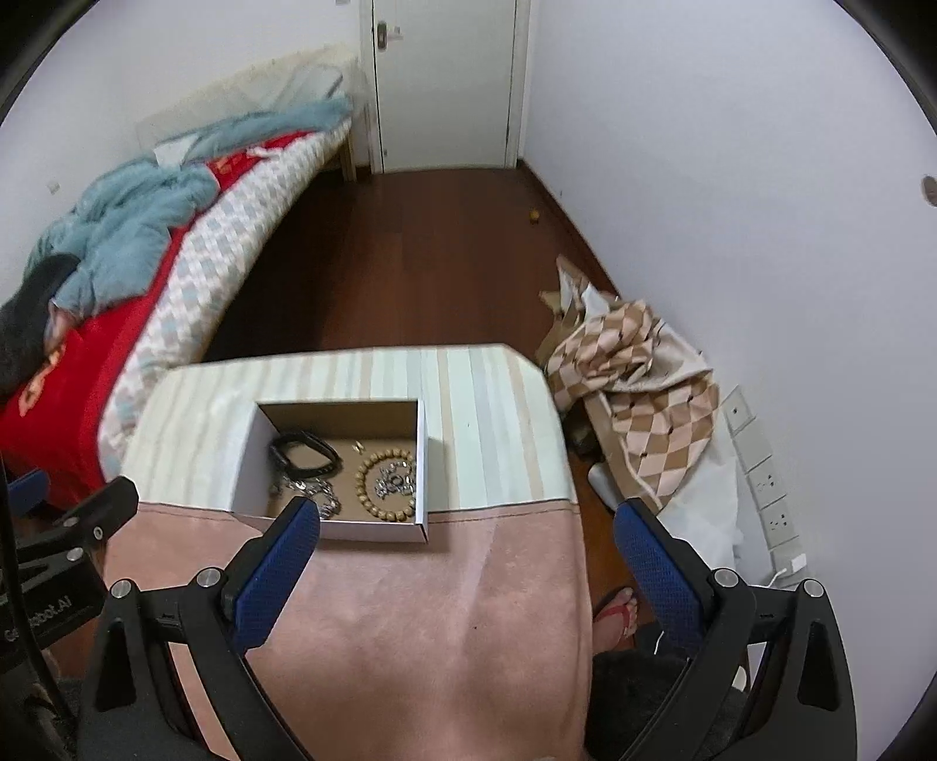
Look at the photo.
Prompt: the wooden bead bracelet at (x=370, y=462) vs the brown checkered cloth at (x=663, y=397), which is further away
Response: the brown checkered cloth

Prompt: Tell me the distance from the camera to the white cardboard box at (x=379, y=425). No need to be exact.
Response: 36 cm

